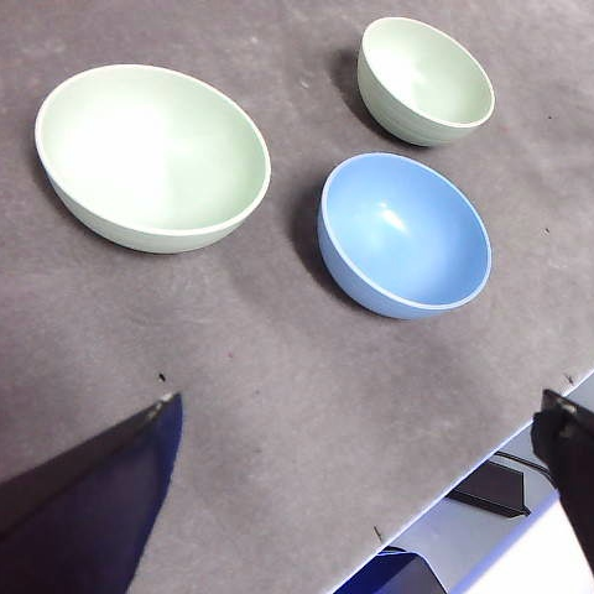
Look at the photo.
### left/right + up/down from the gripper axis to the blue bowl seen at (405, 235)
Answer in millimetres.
In gripper coordinates, pointing the fingers straight at the blue bowl seen at (405, 235) calls for a shift of 37 millimetres to the right and 42 millimetres down.

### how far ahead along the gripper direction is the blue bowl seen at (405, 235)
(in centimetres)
The blue bowl seen at (405, 235) is 33.6 centimetres ahead.

